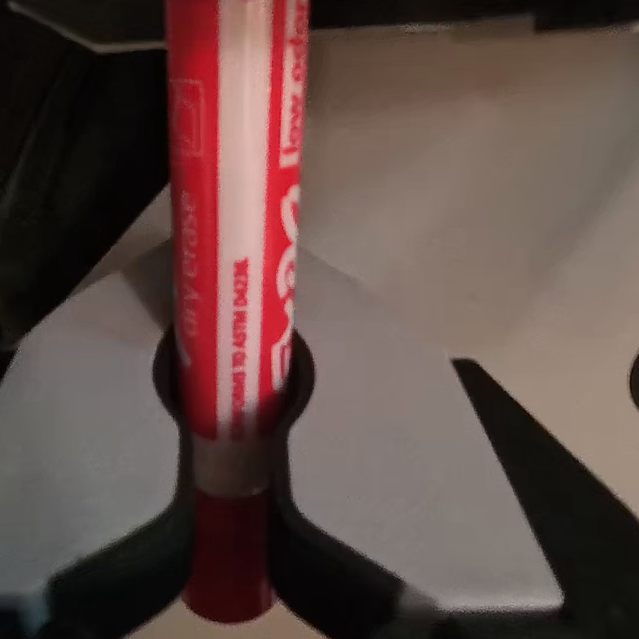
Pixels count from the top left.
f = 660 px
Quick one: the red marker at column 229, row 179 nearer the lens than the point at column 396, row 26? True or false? True
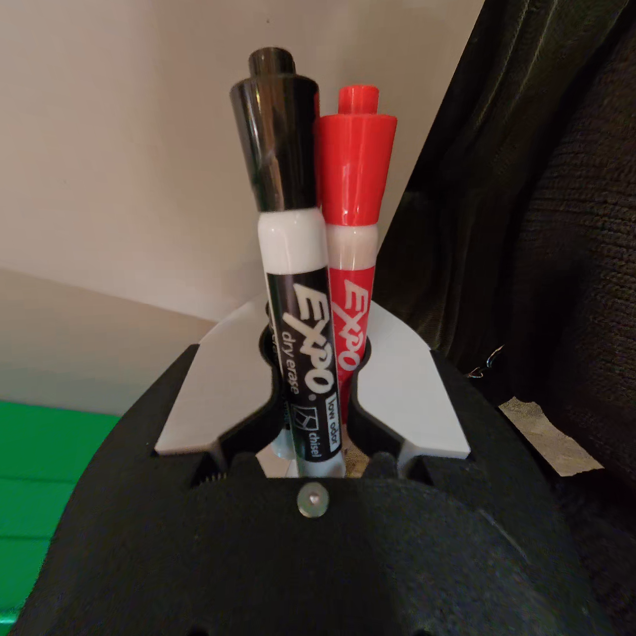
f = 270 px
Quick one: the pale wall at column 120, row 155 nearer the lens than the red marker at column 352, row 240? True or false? False
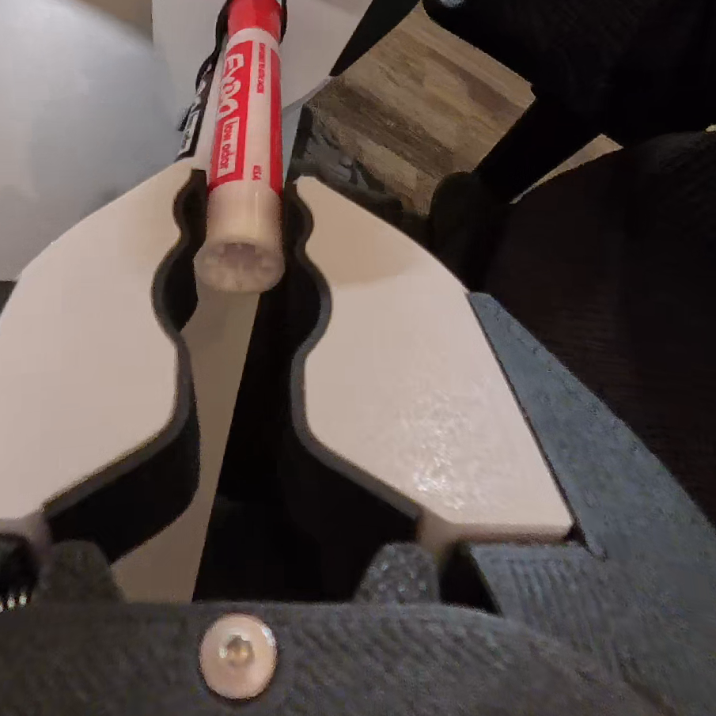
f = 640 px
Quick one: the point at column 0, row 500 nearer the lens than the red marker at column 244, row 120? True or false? True
